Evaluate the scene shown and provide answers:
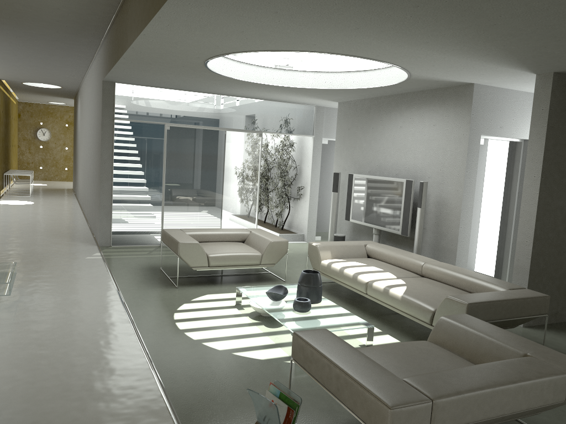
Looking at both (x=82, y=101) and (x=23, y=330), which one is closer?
(x=23, y=330)

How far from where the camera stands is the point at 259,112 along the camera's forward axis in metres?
9.04

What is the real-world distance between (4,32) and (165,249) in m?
4.17

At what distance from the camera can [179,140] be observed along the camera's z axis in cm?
844

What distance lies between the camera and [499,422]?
2.77 metres

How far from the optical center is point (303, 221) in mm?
9943

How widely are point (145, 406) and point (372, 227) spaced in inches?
193

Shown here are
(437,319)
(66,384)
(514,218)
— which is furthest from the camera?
(514,218)

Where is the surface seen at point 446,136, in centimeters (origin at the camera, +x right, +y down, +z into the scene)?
(212, -98, 635)

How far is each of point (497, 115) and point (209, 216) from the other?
5007mm

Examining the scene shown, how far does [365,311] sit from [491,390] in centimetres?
307

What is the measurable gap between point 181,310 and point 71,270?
222 centimetres

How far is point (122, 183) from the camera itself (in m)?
8.17

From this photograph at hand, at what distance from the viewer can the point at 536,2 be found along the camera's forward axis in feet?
9.83

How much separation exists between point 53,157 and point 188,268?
1699cm

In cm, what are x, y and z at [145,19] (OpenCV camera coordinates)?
(-120, -168, 425)

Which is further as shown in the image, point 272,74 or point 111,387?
point 272,74

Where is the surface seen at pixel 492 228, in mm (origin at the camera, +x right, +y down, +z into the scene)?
(2834, 228, 6622)

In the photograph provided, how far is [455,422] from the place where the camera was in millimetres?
2380

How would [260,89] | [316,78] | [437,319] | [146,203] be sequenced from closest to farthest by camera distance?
[437,319] → [316,78] → [260,89] → [146,203]

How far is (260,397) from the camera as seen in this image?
2.85 metres

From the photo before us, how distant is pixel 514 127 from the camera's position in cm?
632

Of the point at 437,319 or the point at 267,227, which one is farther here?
the point at 267,227
